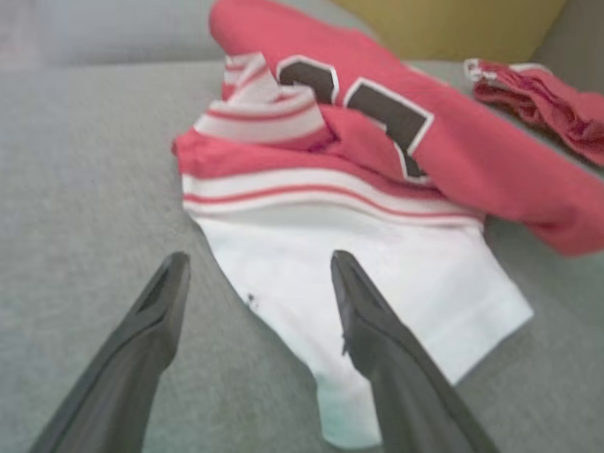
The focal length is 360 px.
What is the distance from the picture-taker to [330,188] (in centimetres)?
17.5

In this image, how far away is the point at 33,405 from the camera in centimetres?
9.6

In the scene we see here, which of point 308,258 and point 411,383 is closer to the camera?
point 411,383

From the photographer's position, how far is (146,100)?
0.239m

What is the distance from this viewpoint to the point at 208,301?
136mm

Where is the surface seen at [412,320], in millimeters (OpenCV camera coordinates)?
(44, 38, 150)

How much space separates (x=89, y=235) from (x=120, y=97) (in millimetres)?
135

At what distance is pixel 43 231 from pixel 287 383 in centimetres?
11.6

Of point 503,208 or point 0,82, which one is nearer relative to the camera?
point 503,208

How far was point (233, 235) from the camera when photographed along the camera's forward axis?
0.519ft

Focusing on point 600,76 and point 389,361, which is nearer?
point 389,361

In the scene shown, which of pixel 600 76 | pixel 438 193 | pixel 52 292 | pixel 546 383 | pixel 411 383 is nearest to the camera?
pixel 411 383

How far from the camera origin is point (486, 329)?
0.155 metres

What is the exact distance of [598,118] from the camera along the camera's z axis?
31.4 cm

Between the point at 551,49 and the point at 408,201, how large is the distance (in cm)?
82.0

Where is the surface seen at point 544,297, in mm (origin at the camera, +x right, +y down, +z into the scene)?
(122, 36, 195)

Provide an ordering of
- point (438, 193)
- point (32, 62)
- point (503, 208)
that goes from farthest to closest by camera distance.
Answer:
point (32, 62)
point (438, 193)
point (503, 208)

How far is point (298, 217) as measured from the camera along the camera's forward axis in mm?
169

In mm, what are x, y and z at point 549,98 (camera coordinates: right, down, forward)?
(214, -111, 337)

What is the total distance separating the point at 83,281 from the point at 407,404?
118mm

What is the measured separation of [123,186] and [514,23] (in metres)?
0.796

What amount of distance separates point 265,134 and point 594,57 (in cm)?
85.4

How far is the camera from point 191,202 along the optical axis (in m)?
0.158
